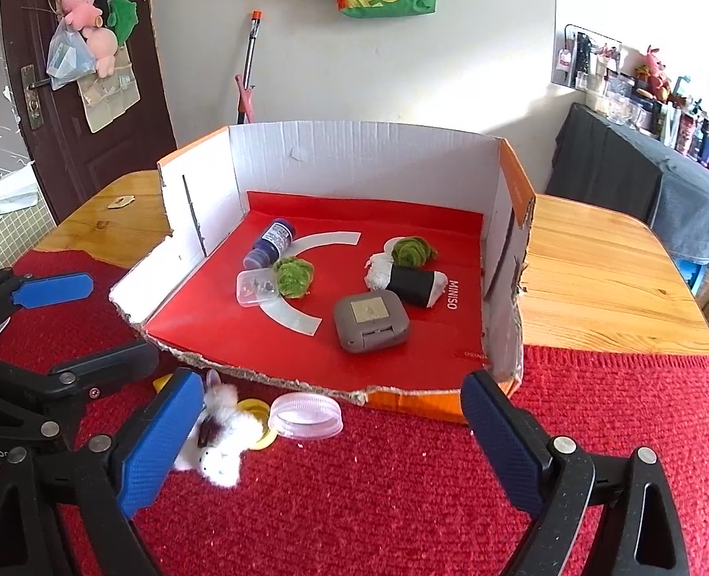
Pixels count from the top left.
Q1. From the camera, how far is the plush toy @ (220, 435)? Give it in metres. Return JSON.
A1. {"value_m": 0.163}

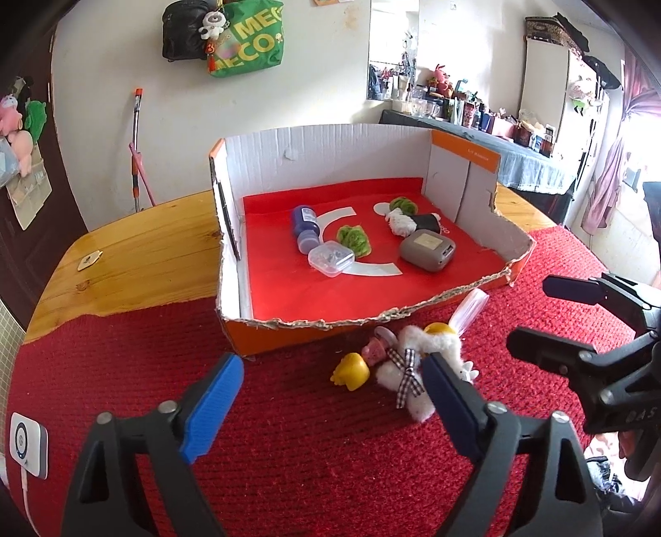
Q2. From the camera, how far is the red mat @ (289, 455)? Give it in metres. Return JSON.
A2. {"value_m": 0.123}

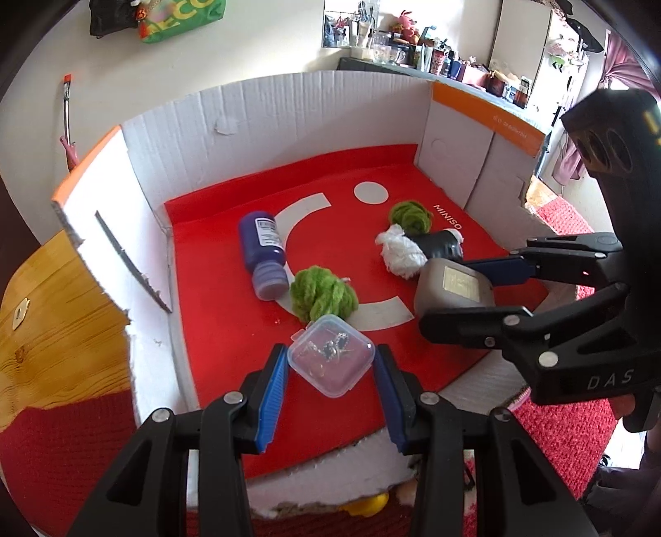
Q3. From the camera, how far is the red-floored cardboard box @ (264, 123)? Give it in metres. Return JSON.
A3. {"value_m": 0.161}

